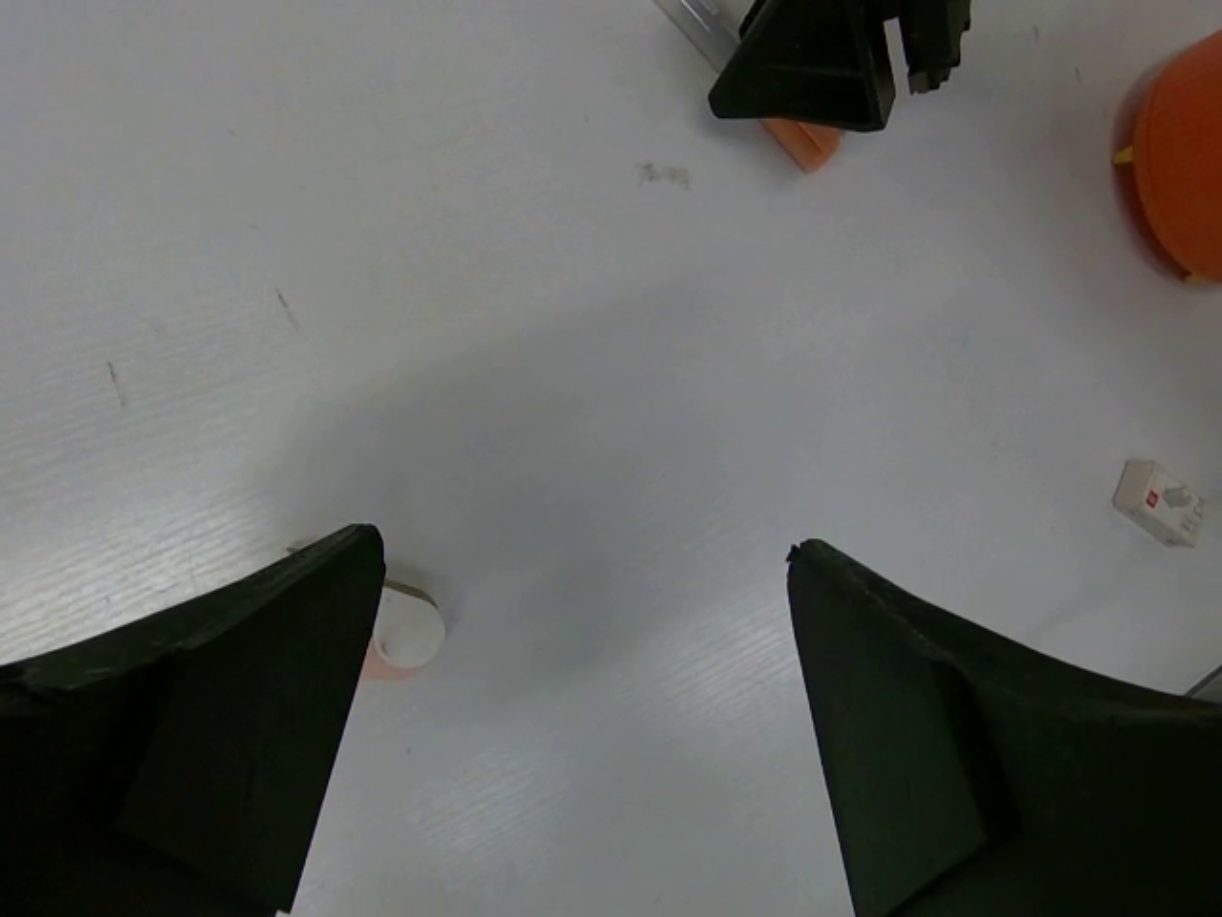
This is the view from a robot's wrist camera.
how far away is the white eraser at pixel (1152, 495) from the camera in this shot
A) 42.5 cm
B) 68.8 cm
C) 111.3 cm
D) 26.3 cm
A)

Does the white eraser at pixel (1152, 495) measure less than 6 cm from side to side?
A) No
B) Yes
B)

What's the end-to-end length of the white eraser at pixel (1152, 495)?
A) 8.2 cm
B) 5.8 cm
B)

